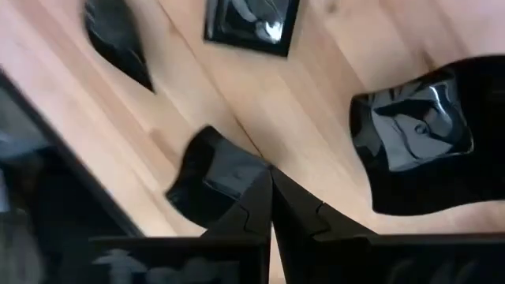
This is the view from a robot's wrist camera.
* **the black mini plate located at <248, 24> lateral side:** left
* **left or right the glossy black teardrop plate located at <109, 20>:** left
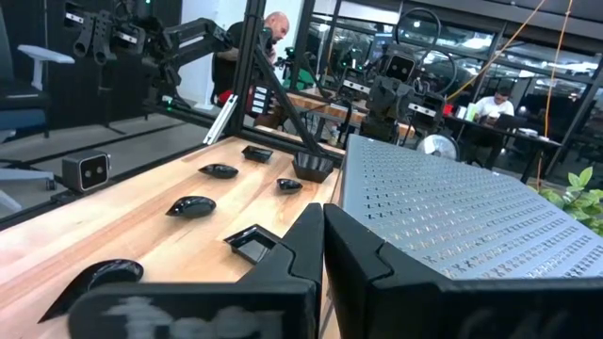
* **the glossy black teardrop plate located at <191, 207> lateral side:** left
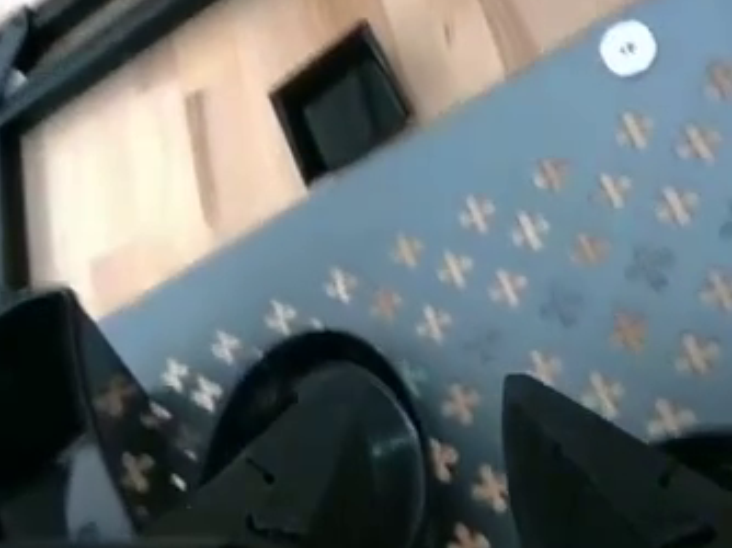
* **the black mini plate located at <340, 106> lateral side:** left
